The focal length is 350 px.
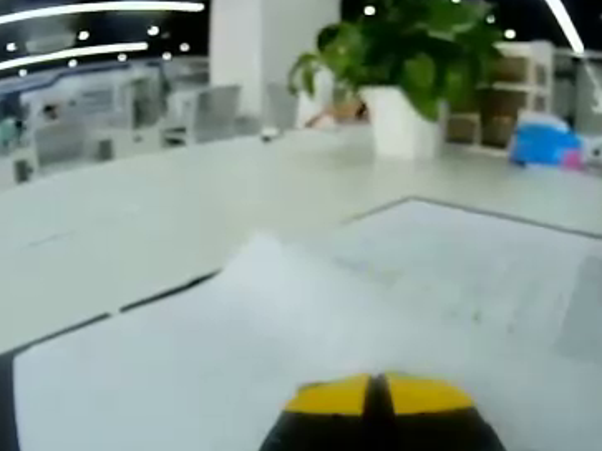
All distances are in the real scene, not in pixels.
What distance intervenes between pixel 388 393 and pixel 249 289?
0.128 m

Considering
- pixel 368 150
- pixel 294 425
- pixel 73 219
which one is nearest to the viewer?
pixel 294 425

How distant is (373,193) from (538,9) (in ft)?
17.446

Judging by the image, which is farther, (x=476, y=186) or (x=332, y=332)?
(x=476, y=186)

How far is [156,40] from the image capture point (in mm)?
4470

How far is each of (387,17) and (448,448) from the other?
1.936ft

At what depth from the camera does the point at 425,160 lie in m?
0.588

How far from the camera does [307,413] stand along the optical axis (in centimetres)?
9.0

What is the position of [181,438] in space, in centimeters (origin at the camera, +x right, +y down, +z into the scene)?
(-4.9, 7.9, 11.1)

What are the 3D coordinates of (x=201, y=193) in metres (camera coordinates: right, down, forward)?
(-0.132, -0.041, 0.451)

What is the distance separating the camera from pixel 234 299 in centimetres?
20.4

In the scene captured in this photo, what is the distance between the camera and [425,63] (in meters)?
0.474

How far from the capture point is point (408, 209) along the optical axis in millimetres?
334

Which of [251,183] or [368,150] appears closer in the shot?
[251,183]

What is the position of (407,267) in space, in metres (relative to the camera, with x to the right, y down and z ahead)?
(0.069, 0.028, 0.223)

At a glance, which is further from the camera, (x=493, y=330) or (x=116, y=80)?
(x=116, y=80)

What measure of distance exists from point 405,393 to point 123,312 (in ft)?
0.563

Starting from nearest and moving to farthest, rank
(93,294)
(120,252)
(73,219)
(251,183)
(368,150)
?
(93,294) < (120,252) < (73,219) < (251,183) < (368,150)

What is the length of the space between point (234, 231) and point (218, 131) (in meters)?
2.435

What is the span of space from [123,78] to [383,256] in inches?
209.24

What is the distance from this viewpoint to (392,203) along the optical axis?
36.0cm

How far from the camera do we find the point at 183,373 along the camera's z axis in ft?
0.477

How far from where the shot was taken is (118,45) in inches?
163.93
